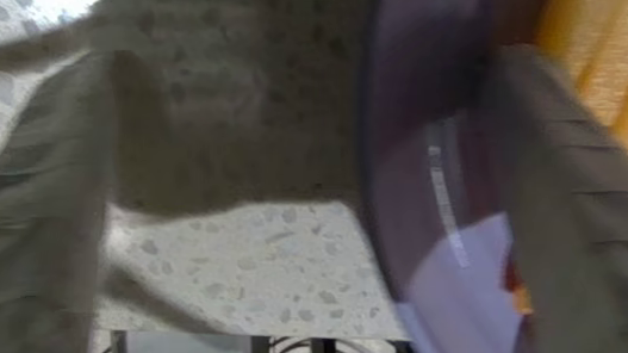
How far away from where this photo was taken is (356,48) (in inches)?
5.12

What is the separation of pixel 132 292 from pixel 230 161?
0.036m

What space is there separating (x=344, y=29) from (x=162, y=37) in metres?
0.030

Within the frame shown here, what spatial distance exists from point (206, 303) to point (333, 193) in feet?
0.115

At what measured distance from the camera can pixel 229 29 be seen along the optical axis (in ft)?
0.414

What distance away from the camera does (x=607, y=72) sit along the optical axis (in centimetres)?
12.8

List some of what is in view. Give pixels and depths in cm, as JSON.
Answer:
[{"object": "plate", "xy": [454, 45], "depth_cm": 12.4}]

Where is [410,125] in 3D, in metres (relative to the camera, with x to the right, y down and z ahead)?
(0.014, -0.008, 0.122)

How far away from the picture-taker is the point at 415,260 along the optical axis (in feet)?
0.411

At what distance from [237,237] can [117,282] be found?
2.6 cm

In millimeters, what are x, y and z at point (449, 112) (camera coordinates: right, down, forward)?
(22, -11, 131)

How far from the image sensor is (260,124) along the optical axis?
136 mm

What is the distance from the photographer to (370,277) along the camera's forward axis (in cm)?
15.4

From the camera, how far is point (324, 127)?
0.137 m

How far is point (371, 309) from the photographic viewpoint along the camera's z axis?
159 millimetres
